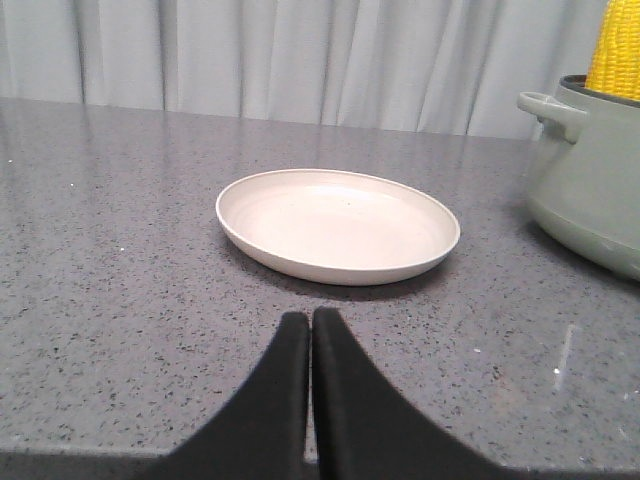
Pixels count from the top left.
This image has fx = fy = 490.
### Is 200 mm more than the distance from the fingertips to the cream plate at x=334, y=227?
nope

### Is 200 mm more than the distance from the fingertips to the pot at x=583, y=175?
nope

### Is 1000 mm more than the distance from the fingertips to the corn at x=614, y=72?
yep

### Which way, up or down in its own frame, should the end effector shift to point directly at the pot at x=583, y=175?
down

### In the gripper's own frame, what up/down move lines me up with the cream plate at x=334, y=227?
91 mm down

